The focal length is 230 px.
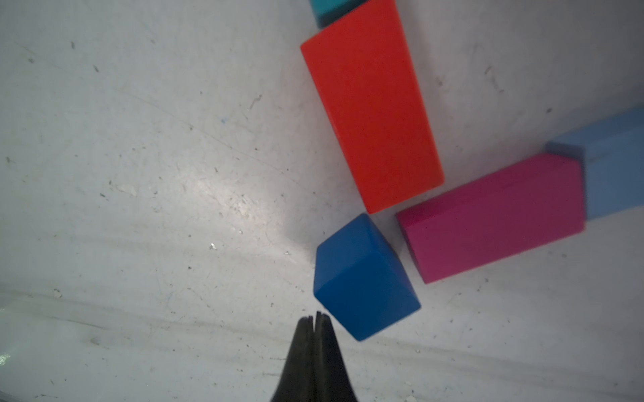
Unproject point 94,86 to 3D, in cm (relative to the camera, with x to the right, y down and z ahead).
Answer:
(-8.9, -4.3, 9.1)

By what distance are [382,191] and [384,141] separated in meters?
0.017

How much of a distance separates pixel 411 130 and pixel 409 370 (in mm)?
137

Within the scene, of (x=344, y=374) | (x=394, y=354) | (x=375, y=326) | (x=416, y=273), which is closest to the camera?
(x=344, y=374)

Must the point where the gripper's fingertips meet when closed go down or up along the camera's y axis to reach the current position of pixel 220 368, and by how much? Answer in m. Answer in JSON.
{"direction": "down", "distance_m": 0.051}

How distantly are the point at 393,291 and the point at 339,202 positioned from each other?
0.041 m

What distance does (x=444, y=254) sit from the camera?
89mm

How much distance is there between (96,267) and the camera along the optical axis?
4.84 inches

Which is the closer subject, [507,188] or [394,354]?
[507,188]

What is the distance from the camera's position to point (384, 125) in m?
0.075

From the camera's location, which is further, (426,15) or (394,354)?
(394,354)

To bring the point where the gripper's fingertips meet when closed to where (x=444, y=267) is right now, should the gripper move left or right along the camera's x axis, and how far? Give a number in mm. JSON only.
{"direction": "right", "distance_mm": 51}

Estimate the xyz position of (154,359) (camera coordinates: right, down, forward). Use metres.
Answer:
(-0.105, 0.097, 0.147)

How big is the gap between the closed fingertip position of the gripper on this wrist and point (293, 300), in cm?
3.2

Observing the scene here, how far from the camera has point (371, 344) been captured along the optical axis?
13.2 cm

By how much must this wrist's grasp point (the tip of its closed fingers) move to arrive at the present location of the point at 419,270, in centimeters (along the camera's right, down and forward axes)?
(4.3, -2.3, 0.1)

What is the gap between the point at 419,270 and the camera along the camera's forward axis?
97 mm

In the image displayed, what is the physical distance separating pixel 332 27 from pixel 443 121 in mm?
54

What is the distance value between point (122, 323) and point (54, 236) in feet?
0.193

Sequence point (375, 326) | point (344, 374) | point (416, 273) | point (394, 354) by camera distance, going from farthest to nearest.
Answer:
point (394, 354) → point (416, 273) → point (375, 326) → point (344, 374)

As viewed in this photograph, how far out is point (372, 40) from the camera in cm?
6.7

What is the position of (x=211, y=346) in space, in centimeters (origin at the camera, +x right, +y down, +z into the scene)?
(-6.5, 8.4, 14.0)

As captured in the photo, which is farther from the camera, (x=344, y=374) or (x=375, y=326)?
(x=375, y=326)

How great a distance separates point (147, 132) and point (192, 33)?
4.2 centimetres

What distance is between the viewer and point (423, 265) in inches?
3.63

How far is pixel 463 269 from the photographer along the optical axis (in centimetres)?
9.1

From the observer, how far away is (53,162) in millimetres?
103
